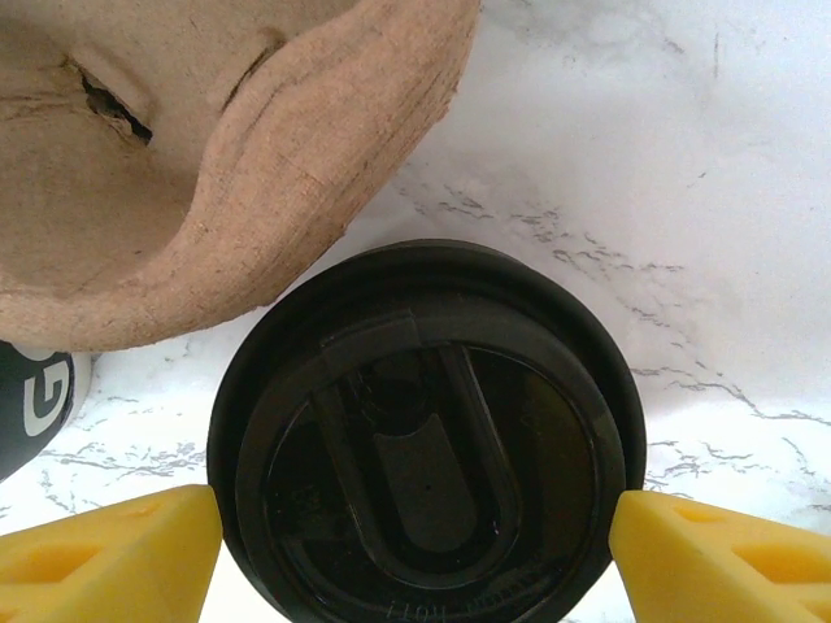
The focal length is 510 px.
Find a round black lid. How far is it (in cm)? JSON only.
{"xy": [429, 441], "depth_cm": 8.9}
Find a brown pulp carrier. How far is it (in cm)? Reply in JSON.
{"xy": [221, 156], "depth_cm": 6.6}
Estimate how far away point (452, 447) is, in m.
0.09
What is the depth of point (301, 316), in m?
0.10
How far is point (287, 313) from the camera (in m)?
0.10
